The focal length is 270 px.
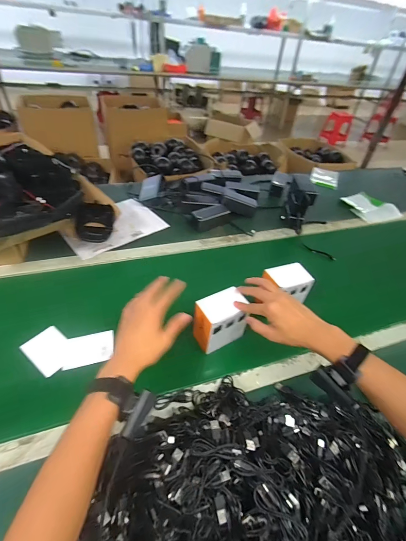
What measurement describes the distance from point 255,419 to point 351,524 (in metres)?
0.167

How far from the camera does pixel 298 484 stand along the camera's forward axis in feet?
1.245

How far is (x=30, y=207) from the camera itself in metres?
0.655

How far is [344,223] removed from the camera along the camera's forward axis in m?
1.111

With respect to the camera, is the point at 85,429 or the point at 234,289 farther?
the point at 234,289

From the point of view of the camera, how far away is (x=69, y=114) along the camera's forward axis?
2.122 m

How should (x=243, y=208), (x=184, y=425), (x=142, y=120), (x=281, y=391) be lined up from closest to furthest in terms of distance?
(x=184, y=425) → (x=281, y=391) → (x=243, y=208) → (x=142, y=120)

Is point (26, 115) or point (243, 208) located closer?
point (243, 208)

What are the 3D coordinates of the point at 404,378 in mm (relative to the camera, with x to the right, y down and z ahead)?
(289, 155, 391)

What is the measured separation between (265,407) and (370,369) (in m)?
0.180

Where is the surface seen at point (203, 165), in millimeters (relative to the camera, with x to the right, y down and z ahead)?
(2, -767, 1998)

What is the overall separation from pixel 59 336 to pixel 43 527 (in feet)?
1.212

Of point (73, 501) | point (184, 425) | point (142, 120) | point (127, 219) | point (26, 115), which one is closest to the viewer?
point (73, 501)

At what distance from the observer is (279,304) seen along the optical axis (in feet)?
1.582

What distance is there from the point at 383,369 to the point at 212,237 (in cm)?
58.9

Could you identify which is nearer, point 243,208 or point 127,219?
point 127,219

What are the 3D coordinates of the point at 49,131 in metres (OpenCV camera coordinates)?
(-1.154, -1.045, 2.048)

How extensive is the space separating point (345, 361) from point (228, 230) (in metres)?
0.572

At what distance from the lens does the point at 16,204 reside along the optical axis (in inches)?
25.33

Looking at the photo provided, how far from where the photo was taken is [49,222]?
651 millimetres

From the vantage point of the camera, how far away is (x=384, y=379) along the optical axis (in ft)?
1.294

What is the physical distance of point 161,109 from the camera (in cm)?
220.4

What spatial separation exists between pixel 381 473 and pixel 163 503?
0.339m
